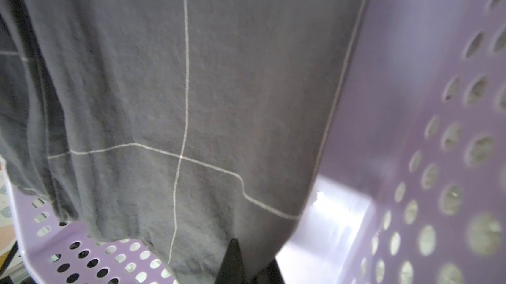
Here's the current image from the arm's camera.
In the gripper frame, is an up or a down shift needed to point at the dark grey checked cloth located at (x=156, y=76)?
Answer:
up
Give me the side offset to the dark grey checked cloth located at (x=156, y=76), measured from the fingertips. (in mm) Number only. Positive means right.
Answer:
-42
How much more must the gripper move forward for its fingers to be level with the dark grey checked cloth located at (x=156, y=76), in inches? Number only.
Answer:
1.0
